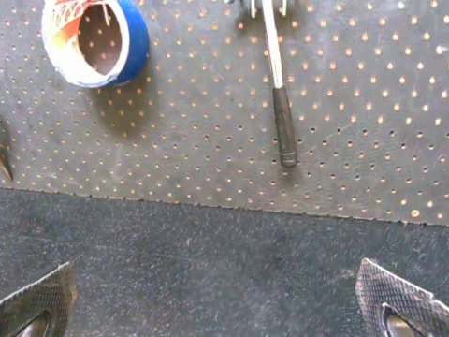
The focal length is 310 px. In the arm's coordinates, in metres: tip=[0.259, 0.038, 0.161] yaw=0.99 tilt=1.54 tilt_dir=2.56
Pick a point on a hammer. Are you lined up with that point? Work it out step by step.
Hammer: at (275, 80)
Spot straight below the gripper: below the image
Error right in the image: about 0.053 m
Error up in the image: about 0.233 m
Image right, in the arm's axes = (cos(yaw), sin(yaw)) = (cos(0.99), sin(0.99)) = (0.549, 0.836)
Image up, in the arm's axes = (-sin(yaw), cos(yaw)) = (-0.836, 0.549)
Move = error right * image right + error up * image up = 0.053 * (0.549, 0.836) + 0.233 * (-0.836, 0.549) = (-0.166, 0.172) m
New position = tip + move = (0.259, 0.038) + (-0.166, 0.172) = (0.093, 0.210) m
Distance to move = sqrt((-0.166)^2 + 0.172^2) = 0.239 m
Lined up (within 0.02 m)? 0.239 >= 0.02, so no
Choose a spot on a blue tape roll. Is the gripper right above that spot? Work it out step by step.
Blue tape roll: at (94, 37)
Spot straight below the gripper: below the image
Error right in the image: about -0.133 m
Error up in the image: about 0.277 m
Image right, in the arm's axes = (cos(yaw), sin(yaw)) = (cos(0.99), sin(0.99)) = (0.549, 0.836)
Image up, in the arm's axes = (-sin(yaw), cos(yaw)) = (-0.836, 0.549)
Move = error right * image right + error up * image up = -0.133 * (0.549, 0.836) + 0.277 * (-0.836, 0.549) = (-0.305, 0.041) m
New position = tip + move = (0.259, 0.038) + (-0.305, 0.041) = (-0.046, 0.079) m
Distance to move = sqrt((-0.305)^2 + 0.041^2) = 0.308 m
Lined up (within 0.02 m)? 0.308 >= 0.02, so no
